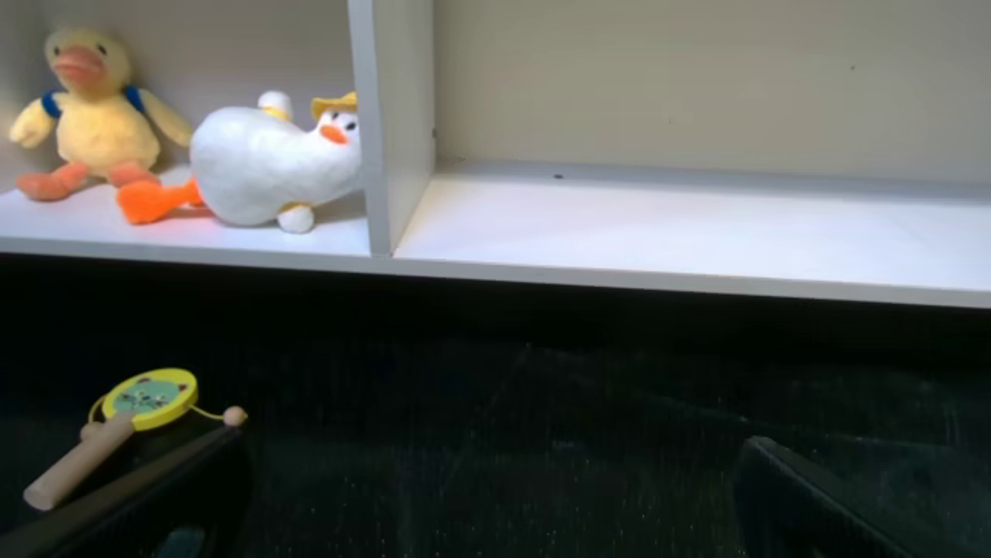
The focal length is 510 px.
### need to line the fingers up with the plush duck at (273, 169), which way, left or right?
left

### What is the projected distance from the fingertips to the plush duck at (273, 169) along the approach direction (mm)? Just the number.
232

